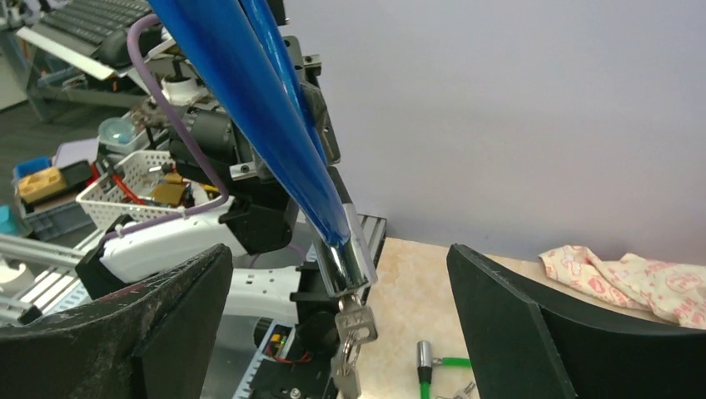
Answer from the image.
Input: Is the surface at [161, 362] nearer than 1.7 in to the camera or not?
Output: no
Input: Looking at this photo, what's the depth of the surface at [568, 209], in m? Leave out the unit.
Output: 0.652
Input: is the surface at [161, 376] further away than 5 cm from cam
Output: yes
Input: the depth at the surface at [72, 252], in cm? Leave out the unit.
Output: 67.4
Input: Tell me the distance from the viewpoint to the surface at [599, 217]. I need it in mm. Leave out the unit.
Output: 643
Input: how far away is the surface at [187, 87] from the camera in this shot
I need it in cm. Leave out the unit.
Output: 116.4
